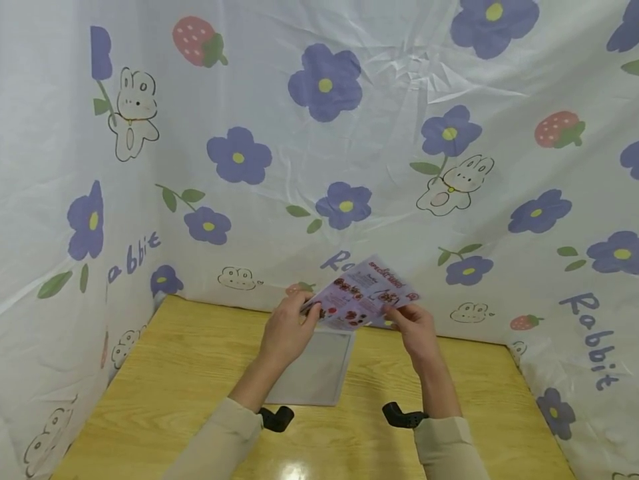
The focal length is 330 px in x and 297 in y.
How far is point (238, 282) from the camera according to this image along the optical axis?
822mm

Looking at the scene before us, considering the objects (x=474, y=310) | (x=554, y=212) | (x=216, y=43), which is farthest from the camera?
(x=474, y=310)

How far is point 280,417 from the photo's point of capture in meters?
0.485

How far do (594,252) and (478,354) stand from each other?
1.394 ft

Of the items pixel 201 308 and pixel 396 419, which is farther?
pixel 201 308

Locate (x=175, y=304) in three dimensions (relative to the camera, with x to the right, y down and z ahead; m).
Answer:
(-0.382, 0.190, 0.880)

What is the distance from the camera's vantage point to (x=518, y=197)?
2.118 ft

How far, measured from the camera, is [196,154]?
613mm

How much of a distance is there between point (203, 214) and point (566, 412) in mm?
933

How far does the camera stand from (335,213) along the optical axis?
66.8cm

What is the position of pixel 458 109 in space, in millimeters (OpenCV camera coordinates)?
(226, -235, 524)

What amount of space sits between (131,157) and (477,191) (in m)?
0.652

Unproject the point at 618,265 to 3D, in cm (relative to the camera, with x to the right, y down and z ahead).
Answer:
(64.6, 6.2, 68.9)

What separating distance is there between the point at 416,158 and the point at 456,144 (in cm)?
7.1

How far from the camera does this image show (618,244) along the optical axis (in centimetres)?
67.7

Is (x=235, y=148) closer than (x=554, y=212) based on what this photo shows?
Yes

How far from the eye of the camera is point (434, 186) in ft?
2.074

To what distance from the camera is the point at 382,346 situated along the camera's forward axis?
2.876ft

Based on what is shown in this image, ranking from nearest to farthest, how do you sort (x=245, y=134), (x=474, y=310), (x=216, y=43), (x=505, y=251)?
(x=216, y=43)
(x=245, y=134)
(x=505, y=251)
(x=474, y=310)

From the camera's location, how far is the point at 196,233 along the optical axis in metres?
0.733

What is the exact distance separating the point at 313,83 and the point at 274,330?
440 millimetres

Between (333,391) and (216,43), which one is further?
(333,391)

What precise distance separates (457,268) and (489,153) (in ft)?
0.990
